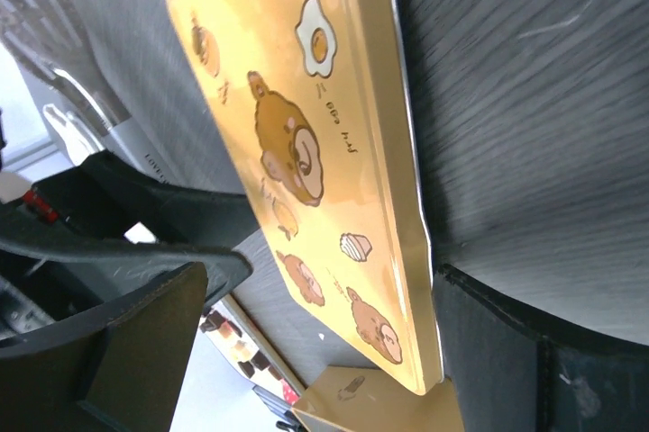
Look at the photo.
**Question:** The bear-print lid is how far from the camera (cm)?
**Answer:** roughly 12.2 centimetres

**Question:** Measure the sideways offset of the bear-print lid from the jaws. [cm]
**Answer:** 0.5 centimetres left

